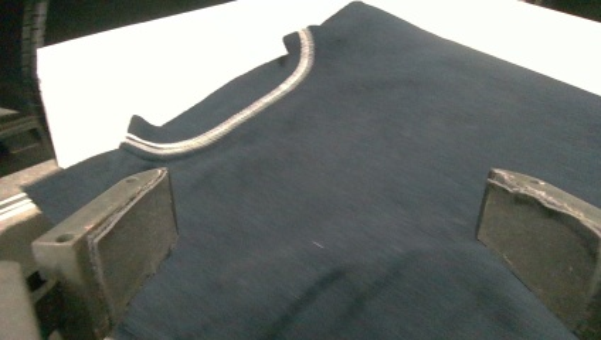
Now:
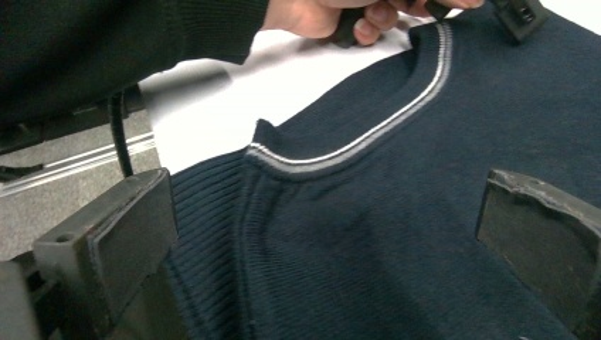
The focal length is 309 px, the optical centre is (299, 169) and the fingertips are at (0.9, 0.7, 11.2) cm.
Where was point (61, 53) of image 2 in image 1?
out of view
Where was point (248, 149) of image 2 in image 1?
[123, 139]
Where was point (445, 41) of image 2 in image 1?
[307, 43]
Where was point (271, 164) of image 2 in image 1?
[142, 149]
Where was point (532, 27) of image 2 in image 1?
[378, 28]
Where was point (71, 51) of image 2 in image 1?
out of view
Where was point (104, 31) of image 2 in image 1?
out of view
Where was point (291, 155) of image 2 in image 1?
[160, 140]
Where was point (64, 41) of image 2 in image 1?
out of view
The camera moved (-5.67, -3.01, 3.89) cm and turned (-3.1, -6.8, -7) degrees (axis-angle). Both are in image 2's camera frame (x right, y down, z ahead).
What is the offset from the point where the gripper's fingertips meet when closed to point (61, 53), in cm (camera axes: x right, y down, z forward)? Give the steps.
In image 1: out of view, so can't triangulate
Depth by eye ~ 14.4 cm
Right of the camera = (x - centre x) * depth / focal length = (61 - 299) * 14.4 / 309 = -11.1 cm
Down from the camera = (y - centre y) * depth / focal length = (53 - 169) * 14.4 / 309 = -5.4 cm
Offset = (right, down, depth) - fingertips = (-11.1, -5.4, 14.4) - (0.9, 0.7, 11.2) = (-12.0, -6.1, 3.2) cm
If I closed now, would that point be between the fingertips? no
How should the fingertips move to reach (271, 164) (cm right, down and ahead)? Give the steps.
In image 1: (142, 149)
Lens distortion: small
Corrected for the turn = (142, 149) rotated by (3.1, 6.8, 7) degrees = (189, 118)
Disparity in x = 189 - 271 = -82 px
Pixels from centre = 189 - 299 = -110 px
Depth = (focal length * move right - pixels from centre * move ahead) / disparity = (309 * (-5.67) - (-110) * 3.89) / (-82) = (-1752.03 - (-427.9)) / (-82) = -1324.13 / (-82) = 16.1 cm
Right of the camera = (x - centre x) * depth / focal length = (271 - 299) * 16.1 / 309 = -1.5 cm
Down from the camera = (y - centre y) * depth / focal length = (164 - 169) * 16.1 / 309 = -0.3 cm
Offset = (right, down, depth) - fingertips = (-1.5, -0.3, 16.1) - (0.9, 0.7, 11.2) = (-2.4, -1.0, 4.9) cm
If I closed now, would that point be between the fingertips? no
